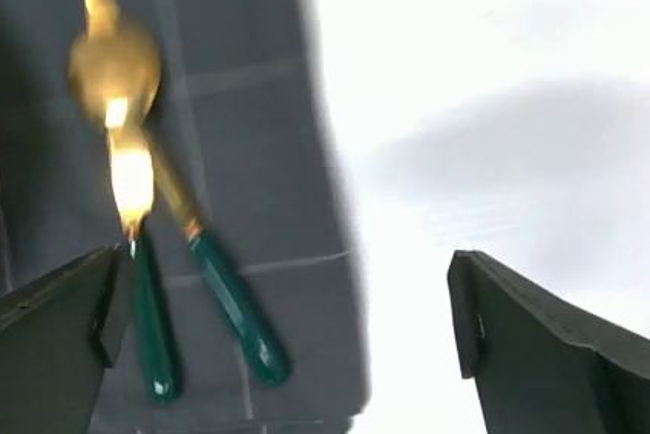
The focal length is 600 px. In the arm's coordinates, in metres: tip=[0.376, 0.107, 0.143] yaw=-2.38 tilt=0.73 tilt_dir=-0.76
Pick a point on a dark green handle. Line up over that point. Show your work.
Dark green handle: pixel (262, 351)
Going straight down, the gripper lands at: (313, 193)
Gap right in the picture ≈ -0.024 m
Gap up in the picture ≈ -0.074 m
Picture right, in the arm's axes = (cos(yaw), sin(yaw)) = (cos(-2.38), sin(-2.38)) = (-0.724, -0.690)
Picture up, in the arm's axes = (-sin(yaw), cos(yaw)) = (0.690, -0.724)
Move = gap right × picture right + gap up × picture up = -0.024 × (-0.724, -0.690) + (-0.074) × (0.690, -0.724) = (-0.034, 0.070) m
Goal = tip + move = (0.376, 0.107) + (-0.034, 0.070) = (0.342, 0.177) m
Distance to move = √((-0.034)² + 0.070²) = 0.078 m
Lined up to begin with (within 0.02 m)? 0.078 ≥ 0.02, so no
